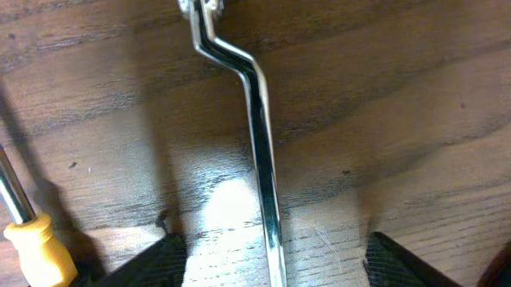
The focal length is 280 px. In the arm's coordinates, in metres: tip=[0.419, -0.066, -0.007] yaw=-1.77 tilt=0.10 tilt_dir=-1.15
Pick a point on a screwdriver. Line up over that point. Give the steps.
Screwdriver: pixel (47, 264)
Where the gripper would land: (272, 247)
Error right in the image: about -0.068 m
Error up in the image: about 0.006 m, after correcting for the viewing angle (in raw pixels, the point is below the landing spot)
Image right, in the arm's axes = (cos(yaw), sin(yaw)) = (cos(-1.77), sin(-1.77)) = (-0.198, -0.980)
Image up, in the arm's axes = (-sin(yaw), cos(yaw)) = (0.980, -0.198)
Move = error right * image right + error up * image up = -0.068 * (-0.198, -0.980) + 0.006 * (0.980, -0.198) = (0.019, 0.065) m
Target = tip + move = (0.419, -0.066) + (0.019, 0.065) = (0.438, -0.001) m
Distance to move = sqrt(0.019^2 + 0.065^2) = 0.068 m
Lined up before the move (within 0.02 m)? 0.068 >= 0.02, so no
